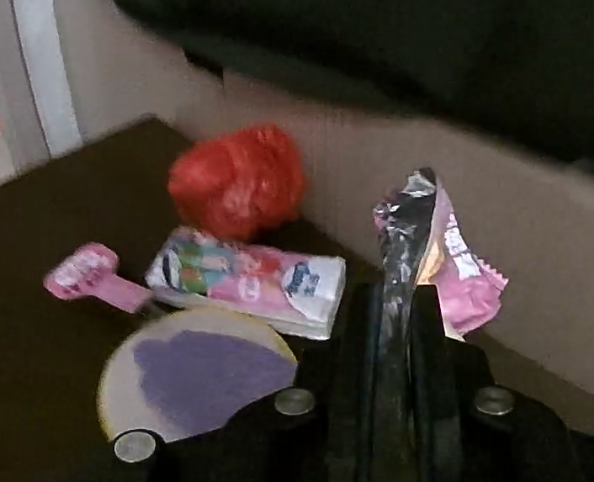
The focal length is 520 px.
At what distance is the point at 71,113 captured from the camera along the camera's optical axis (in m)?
0.822

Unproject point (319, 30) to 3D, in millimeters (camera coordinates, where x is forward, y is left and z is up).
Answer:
(259, -10, 111)

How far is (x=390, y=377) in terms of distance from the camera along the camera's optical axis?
8.9 centimetres

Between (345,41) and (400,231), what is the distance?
154 millimetres

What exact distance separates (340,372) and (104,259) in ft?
0.891

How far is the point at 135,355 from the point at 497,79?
213 millimetres

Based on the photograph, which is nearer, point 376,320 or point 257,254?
point 376,320

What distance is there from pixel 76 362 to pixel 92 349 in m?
0.013

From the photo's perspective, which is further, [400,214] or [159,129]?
[159,129]

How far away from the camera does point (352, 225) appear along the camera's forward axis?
0.357 meters

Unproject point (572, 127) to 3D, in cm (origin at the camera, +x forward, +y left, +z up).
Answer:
(18.8, -11.3, 4.5)

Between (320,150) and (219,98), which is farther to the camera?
(219,98)

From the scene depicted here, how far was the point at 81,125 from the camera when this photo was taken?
0.816 metres

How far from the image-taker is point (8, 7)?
2.118ft

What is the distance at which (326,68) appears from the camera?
284 millimetres

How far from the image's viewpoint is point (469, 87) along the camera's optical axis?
215 millimetres

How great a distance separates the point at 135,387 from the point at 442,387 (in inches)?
7.51

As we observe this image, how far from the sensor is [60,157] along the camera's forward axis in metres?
0.432

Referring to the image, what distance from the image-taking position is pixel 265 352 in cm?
24.1

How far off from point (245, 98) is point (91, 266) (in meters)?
0.171

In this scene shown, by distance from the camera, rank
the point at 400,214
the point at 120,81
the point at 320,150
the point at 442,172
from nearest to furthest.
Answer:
the point at 400,214 < the point at 442,172 < the point at 320,150 < the point at 120,81

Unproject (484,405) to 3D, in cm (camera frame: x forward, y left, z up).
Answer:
(7.6, -2.9, -2.7)

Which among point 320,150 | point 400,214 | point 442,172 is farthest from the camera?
point 320,150
